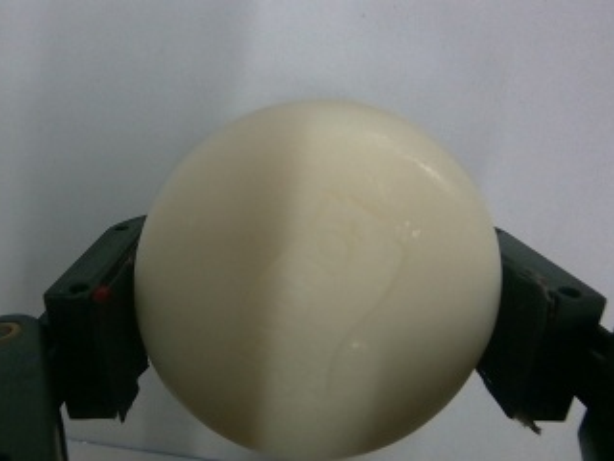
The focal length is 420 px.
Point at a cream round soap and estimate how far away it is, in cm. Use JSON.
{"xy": [317, 260], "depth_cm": 6.9}
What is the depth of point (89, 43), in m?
0.098
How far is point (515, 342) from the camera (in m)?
0.074
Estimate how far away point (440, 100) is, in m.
0.100
